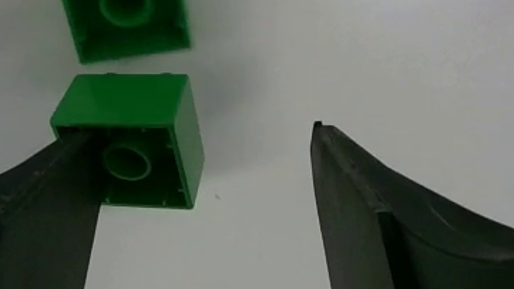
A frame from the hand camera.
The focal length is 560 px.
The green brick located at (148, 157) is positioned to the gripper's left.
